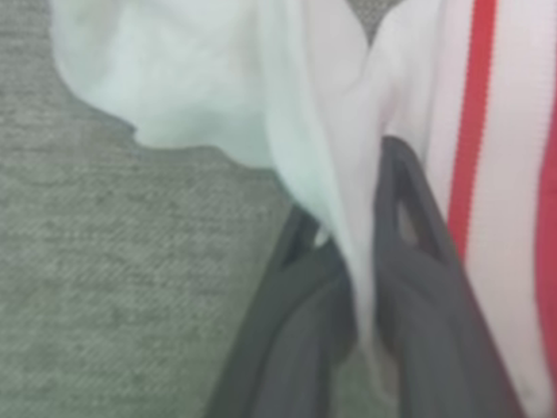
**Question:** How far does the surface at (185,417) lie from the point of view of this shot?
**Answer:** Looks like 11.1 centimetres.

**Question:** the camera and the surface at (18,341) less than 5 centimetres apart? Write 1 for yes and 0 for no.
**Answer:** 0

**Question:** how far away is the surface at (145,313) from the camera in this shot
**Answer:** It's about 11.1 centimetres away.

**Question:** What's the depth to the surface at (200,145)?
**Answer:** 11.0 centimetres from the camera.

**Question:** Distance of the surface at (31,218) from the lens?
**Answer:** Close to 11.1 centimetres.

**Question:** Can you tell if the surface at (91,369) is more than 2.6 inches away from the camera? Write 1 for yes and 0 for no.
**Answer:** 1

